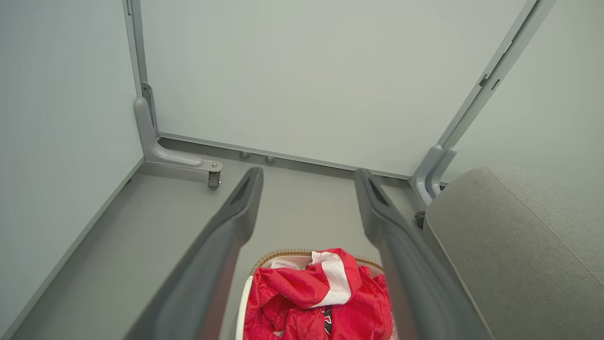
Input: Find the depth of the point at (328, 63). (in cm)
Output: About 63.0 centimeters
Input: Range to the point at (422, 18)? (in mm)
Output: About 576 millimeters
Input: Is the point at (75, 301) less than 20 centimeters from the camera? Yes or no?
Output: No
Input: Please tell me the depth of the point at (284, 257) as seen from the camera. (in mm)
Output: About 441 millimeters
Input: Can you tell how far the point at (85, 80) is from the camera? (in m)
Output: About 0.373 meters
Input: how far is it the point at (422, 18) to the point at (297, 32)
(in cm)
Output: About 32.3 centimeters
